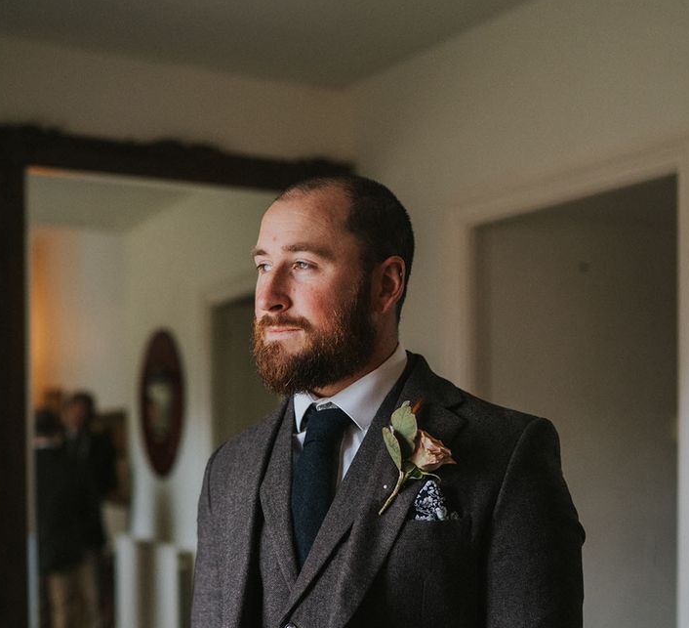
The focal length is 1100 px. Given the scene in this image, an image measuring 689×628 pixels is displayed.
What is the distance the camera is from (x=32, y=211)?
12.7 ft

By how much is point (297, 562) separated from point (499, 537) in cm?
29

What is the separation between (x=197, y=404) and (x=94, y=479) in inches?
18.9

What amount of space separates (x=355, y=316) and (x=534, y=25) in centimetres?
227

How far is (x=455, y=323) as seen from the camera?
12.9ft

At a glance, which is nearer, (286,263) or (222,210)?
(286,263)

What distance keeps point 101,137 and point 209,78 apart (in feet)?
1.67

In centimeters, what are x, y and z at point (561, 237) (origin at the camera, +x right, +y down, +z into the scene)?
(80, -28, 406)

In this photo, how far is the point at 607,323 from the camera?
4.13m

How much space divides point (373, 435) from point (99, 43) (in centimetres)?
275

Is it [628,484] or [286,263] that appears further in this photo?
[628,484]

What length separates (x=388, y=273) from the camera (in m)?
1.67

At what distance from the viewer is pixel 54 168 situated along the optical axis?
3.91 m

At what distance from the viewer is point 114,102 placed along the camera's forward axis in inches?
160

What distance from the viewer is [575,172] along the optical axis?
3.40 m

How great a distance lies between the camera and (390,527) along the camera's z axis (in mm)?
1539

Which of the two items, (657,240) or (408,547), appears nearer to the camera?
(408,547)

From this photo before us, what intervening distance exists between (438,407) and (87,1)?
7.91 feet

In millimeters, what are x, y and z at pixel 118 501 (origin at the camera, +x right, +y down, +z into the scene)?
(-831, 689, 4039)

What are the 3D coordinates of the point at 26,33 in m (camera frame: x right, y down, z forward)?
(-1.11, -0.98, 3.84)

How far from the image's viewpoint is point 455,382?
3.91m
